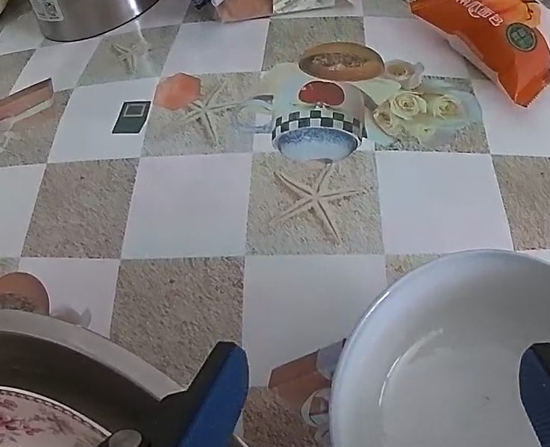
<question>Estimate the distance from the camera to the surface at (119,404).
[A] 39.0 centimetres
[B] 13.1 centimetres
[C] 22.6 centimetres</question>
<answer>[B] 13.1 centimetres</answer>
<question>For this image, determine the depth of the surface at (434,95).
[A] 12.9 centimetres
[B] 18.2 centimetres
[C] 9.1 centimetres
[D] 25.7 centimetres</question>
<answer>[D] 25.7 centimetres</answer>
<question>What distance separates the surface at (164,325) from the camera?
[A] 7.8 centimetres
[B] 20.5 centimetres
[C] 4.8 centimetres
[D] 12.6 centimetres</question>
<answer>[B] 20.5 centimetres</answer>
<question>Camera distance of the surface at (526,280)?
[A] 14.7 centimetres
[B] 3.9 centimetres
[C] 2.0 centimetres
[D] 7.6 centimetres</question>
<answer>[A] 14.7 centimetres</answer>
<question>How far into the scene is the surface at (186,129), counting from the camera?
[A] 6.0 centimetres
[B] 53.9 centimetres
[C] 12.5 centimetres
[D] 26.0 centimetres</question>
<answer>[D] 26.0 centimetres</answer>
